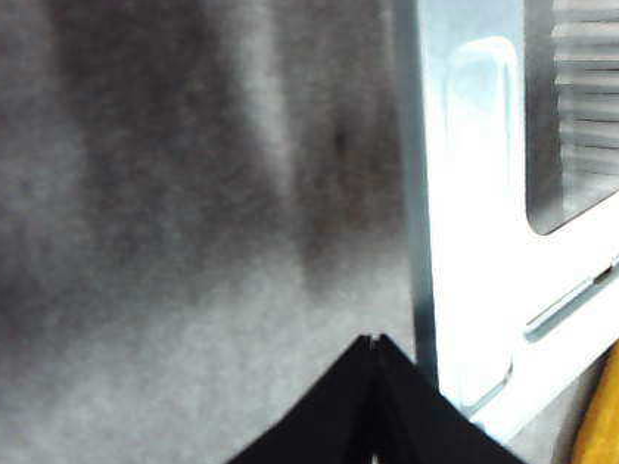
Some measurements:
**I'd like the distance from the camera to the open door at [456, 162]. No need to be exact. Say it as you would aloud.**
eleven centimetres

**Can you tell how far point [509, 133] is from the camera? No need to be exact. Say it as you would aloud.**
twelve centimetres

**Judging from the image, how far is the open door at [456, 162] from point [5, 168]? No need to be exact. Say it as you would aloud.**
seven centimetres

